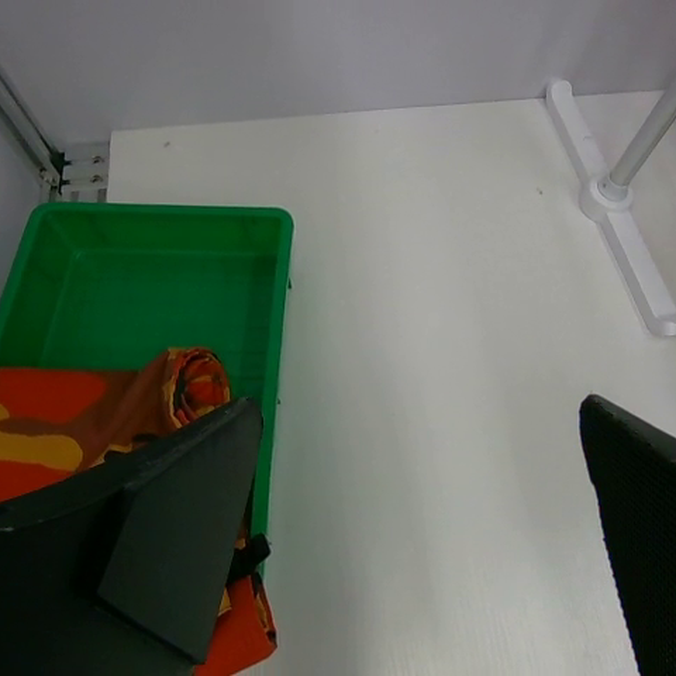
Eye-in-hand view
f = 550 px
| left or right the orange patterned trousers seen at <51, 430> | left |
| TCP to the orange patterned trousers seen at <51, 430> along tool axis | 12.8 cm |
